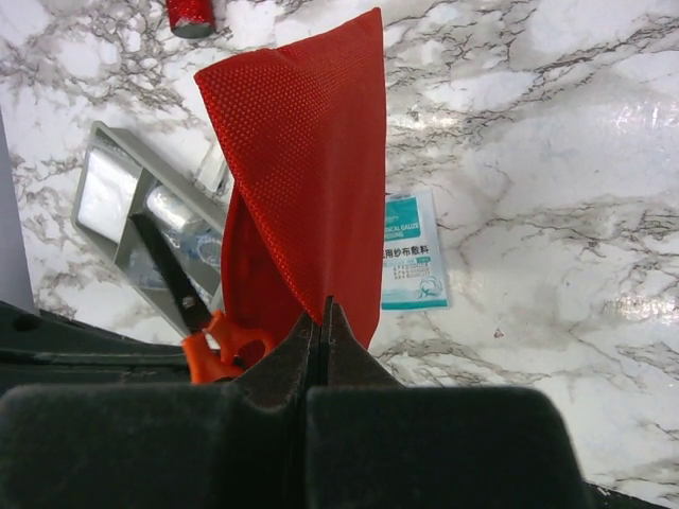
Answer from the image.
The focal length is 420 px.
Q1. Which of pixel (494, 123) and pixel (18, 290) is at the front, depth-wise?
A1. Pixel (494, 123).

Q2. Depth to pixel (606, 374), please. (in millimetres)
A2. Approximately 299 millimetres.

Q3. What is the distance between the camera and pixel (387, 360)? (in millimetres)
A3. Approximately 380 millimetres.

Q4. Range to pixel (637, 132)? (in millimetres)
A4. Approximately 262 millimetres.

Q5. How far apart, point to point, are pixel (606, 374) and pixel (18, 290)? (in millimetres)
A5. Approximately 795 millimetres.

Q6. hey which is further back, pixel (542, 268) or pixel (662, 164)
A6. Pixel (542, 268).

